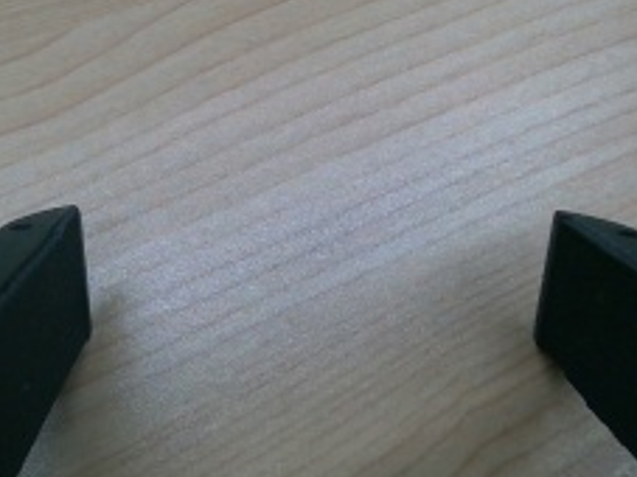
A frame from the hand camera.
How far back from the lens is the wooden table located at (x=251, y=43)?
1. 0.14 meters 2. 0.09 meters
1. 0.14 meters
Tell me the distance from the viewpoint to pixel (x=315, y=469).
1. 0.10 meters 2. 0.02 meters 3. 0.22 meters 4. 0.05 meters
1. 0.10 meters
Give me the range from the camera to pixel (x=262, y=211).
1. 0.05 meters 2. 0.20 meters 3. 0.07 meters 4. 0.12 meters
4. 0.12 meters
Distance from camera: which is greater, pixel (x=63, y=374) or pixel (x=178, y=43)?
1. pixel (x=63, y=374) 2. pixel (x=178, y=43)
2. pixel (x=178, y=43)
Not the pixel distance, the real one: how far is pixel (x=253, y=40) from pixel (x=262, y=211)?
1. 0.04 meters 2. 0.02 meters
1. 0.04 meters
